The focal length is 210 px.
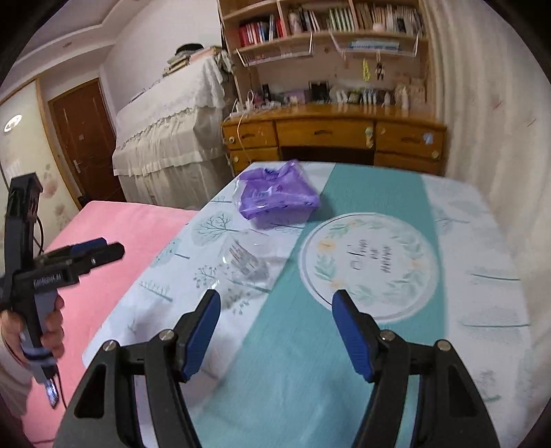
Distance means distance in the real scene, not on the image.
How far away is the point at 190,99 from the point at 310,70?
0.785 meters

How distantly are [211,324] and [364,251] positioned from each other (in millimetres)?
246

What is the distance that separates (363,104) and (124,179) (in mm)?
2208

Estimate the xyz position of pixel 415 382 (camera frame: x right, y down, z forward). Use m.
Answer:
(0.140, 0.146, 0.139)

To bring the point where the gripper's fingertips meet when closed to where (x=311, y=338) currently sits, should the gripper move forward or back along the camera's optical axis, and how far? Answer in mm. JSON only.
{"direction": "forward", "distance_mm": 78}

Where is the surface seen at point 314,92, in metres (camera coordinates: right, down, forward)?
(0.248, -0.924, 1.104)

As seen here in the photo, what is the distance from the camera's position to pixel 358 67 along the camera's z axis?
918 millimetres

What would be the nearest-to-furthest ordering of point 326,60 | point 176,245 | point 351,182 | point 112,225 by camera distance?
point 176,245 → point 351,182 → point 112,225 → point 326,60

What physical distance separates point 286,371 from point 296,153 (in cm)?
101.1

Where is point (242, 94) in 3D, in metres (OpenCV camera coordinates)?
(-0.215, -0.905, 1.105)

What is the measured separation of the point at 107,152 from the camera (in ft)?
7.182

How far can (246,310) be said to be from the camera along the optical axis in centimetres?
24.7

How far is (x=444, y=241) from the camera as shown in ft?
0.854

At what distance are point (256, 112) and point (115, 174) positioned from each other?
5.779 feet

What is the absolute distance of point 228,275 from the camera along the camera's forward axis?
0.295 meters

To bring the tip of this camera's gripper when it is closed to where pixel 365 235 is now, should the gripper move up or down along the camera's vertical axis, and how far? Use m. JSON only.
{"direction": "up", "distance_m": 0.039}

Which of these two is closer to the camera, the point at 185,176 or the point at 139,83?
the point at 185,176

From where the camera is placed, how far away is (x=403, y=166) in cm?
80.5

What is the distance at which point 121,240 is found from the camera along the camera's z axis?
675 millimetres

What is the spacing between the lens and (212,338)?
0.223 meters

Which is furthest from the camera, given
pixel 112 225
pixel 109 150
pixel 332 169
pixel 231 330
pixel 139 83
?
pixel 109 150

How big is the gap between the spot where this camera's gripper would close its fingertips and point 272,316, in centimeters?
12.1

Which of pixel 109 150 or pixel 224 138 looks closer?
pixel 224 138

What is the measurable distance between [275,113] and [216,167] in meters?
0.513

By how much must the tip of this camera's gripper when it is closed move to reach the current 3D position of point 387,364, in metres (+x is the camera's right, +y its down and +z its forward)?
(0.038, 0.009, -0.072)

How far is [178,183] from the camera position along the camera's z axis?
53.59 inches

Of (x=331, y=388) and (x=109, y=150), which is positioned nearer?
(x=331, y=388)
